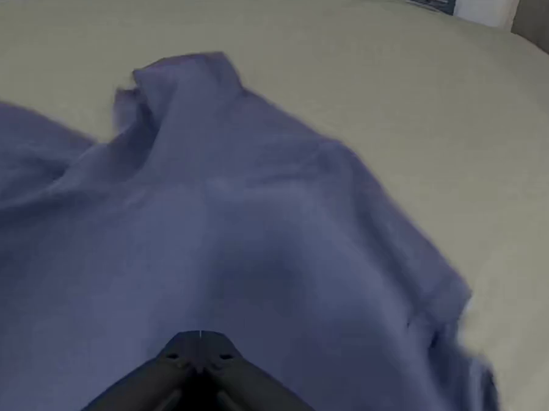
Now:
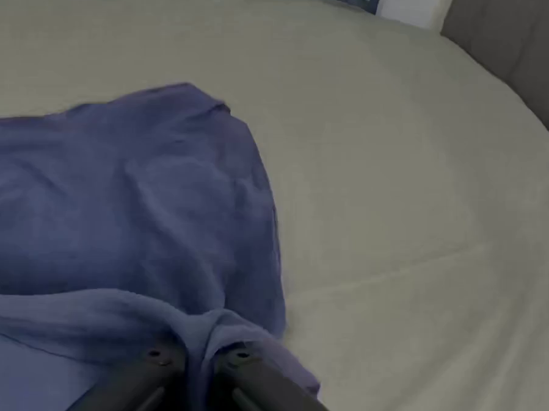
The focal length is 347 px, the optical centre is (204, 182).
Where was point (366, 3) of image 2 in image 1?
[444, 5]
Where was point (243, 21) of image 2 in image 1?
[356, 15]
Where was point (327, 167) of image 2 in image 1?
[478, 123]
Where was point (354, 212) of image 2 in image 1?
[509, 155]
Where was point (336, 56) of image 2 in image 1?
[444, 45]
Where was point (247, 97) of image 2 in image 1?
[396, 70]
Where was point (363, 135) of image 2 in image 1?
[491, 102]
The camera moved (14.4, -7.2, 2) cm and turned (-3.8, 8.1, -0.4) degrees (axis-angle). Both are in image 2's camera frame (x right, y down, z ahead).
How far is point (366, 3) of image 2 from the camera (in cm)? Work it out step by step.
Match in image 1: (444, 5)
Lens distortion: too large to triangulate
Depth by eye ~ 80.8 cm
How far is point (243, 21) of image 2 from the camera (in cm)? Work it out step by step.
Match in image 1: (356, 15)
Lens distortion: too large to triangulate
Depth by eye ~ 57.4 cm
